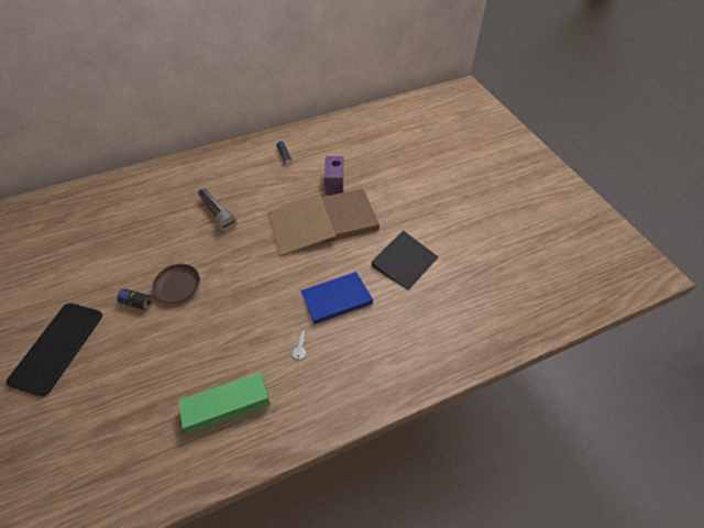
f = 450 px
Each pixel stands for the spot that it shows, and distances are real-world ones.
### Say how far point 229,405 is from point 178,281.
About 26.7 cm

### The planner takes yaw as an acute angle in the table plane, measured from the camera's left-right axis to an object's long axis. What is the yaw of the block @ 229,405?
About 21 degrees

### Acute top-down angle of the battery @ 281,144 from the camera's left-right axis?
About 68 degrees

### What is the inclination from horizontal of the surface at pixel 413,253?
About 10 degrees

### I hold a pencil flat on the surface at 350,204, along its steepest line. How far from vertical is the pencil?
About 90 degrees

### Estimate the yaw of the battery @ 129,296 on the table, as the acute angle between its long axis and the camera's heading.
About 74 degrees

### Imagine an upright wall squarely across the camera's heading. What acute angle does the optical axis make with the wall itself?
About 36 degrees

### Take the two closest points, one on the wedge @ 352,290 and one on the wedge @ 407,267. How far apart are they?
About 2.9 cm

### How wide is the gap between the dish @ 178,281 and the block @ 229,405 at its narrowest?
About 17.9 cm

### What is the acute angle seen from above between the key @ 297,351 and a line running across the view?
About 82 degrees

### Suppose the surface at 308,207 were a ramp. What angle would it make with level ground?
About 10 degrees

